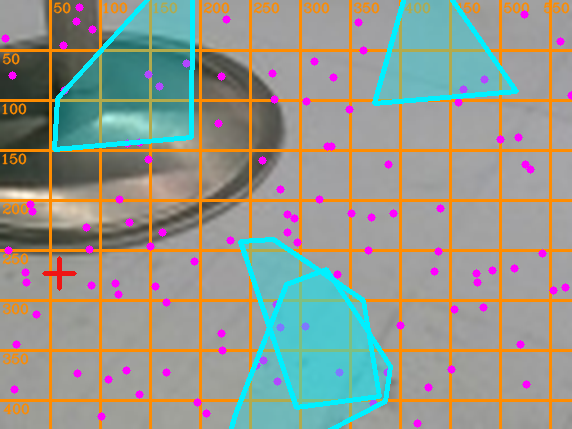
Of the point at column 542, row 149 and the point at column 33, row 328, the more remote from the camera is the point at column 542, row 149.
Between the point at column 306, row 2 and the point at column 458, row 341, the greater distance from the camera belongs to the point at column 306, row 2.
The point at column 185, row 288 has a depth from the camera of 11 in.
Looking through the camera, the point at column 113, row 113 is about 14 in away.
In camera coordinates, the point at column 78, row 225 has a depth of 12 in.
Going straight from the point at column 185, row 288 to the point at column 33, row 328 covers 2 in.
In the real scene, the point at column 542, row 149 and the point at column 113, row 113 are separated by 6 in, point to point.
